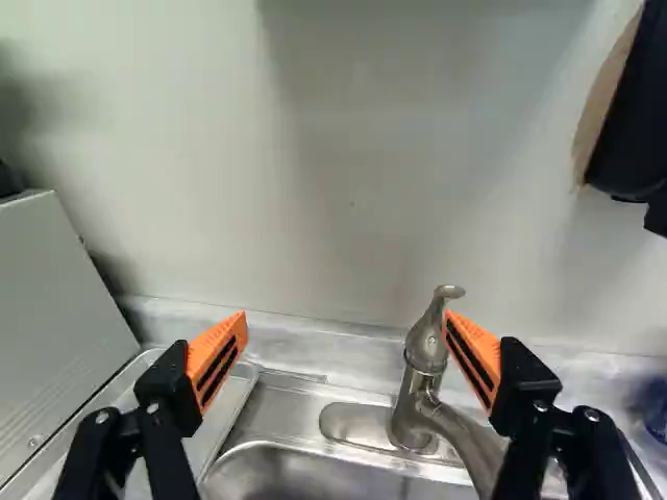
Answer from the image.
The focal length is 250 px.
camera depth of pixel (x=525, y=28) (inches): 8.0
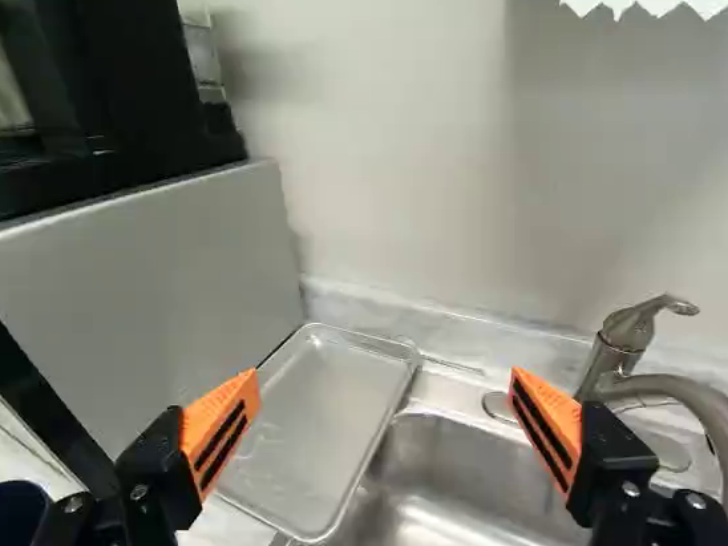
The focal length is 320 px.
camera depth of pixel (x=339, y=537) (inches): 13.4
